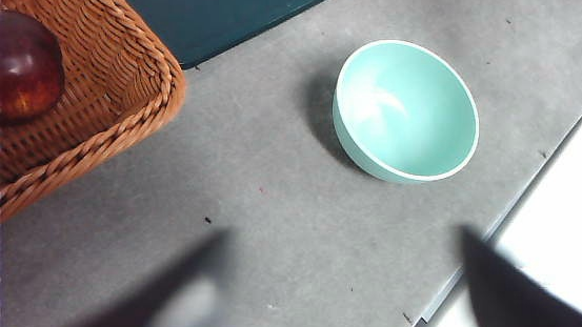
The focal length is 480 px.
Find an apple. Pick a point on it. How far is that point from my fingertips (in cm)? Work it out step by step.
Where the fingertips would meet: at (348, 238), depth ~ 12.3 cm
Apple: at (32, 60), depth ~ 27.3 cm
Ahead = object depth - fingertip depth = 27.3 - 12.3 = 15.0 cm
Right of the fingertips ~ -17.8 cm
Down from the fingertips ~ -6.6 cm
Total distance = sqrt(ahead**2 + right**2 + down**2) = sqrt(15.0**2 + (-17.8)**2 + (-6.6)**2) = 24.2 cm
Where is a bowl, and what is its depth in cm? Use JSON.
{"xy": [405, 118], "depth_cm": 42.8}
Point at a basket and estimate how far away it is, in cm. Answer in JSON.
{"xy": [124, 81], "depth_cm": 31.9}
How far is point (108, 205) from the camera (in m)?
0.31
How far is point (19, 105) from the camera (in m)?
0.28
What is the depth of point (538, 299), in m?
0.09
